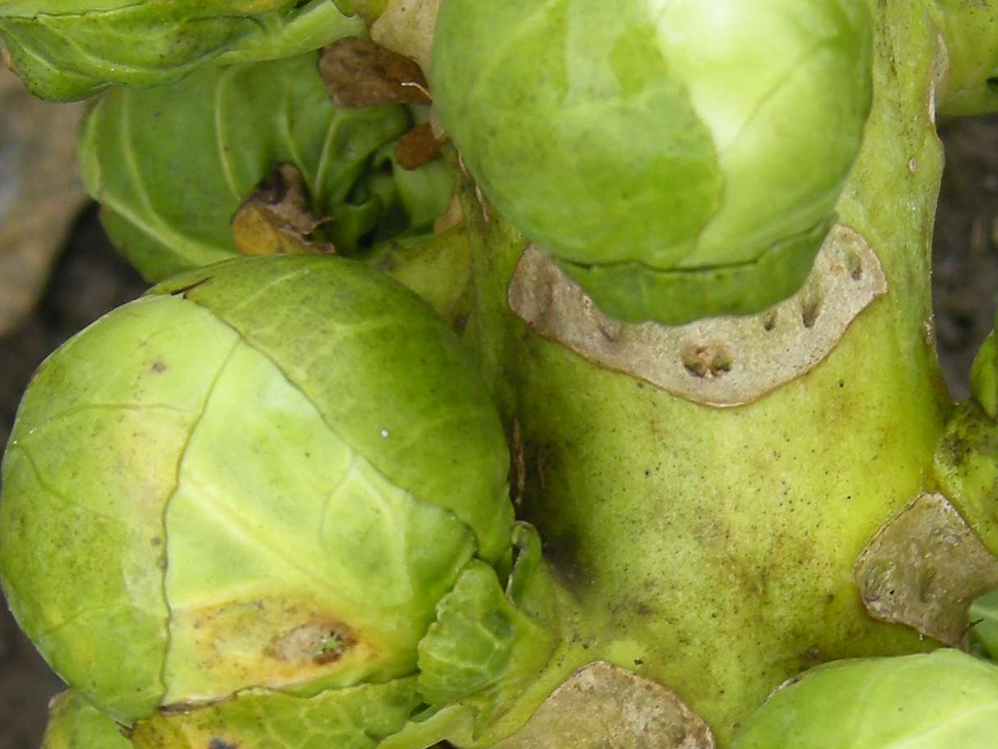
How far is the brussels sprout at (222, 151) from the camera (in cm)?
32.2
